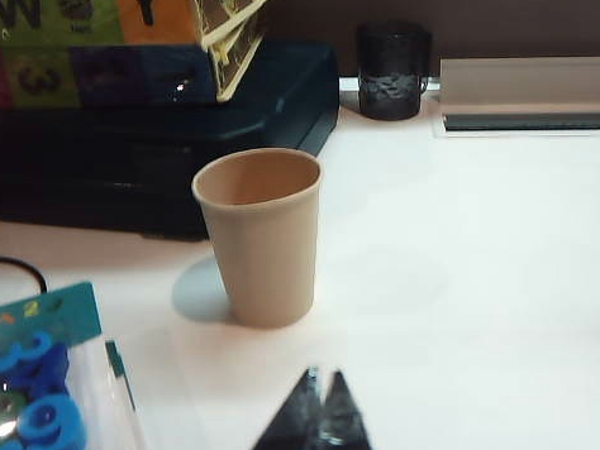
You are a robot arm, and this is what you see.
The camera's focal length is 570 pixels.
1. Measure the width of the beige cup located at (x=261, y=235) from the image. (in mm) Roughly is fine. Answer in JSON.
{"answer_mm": 62}
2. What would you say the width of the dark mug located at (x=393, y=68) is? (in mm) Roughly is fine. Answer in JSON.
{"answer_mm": 84}
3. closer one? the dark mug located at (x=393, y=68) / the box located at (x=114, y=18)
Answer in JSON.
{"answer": "box"}
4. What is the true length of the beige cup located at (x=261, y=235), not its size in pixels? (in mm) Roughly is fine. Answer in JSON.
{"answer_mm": 111}
